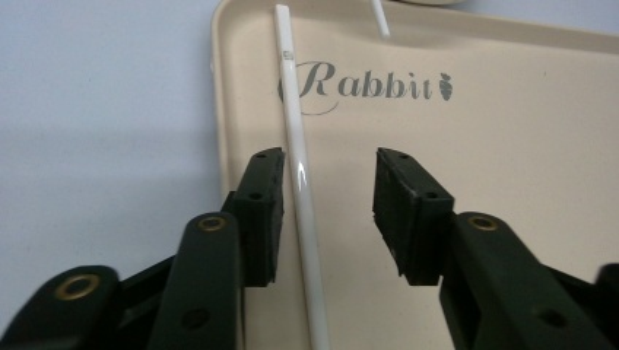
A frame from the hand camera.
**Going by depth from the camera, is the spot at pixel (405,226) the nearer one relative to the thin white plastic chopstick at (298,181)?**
yes

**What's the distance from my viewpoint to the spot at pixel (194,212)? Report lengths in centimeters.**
11.5 centimetres

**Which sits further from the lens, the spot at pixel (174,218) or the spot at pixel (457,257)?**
the spot at pixel (174,218)

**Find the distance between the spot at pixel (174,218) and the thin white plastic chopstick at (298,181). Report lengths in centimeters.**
4.8 centimetres

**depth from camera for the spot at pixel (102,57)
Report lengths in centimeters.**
12.9 centimetres

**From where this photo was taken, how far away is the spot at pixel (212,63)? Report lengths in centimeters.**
12.5 centimetres

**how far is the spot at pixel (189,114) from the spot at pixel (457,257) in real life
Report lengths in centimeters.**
11.0 centimetres

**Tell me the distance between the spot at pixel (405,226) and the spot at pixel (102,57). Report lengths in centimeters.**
13.4 centimetres

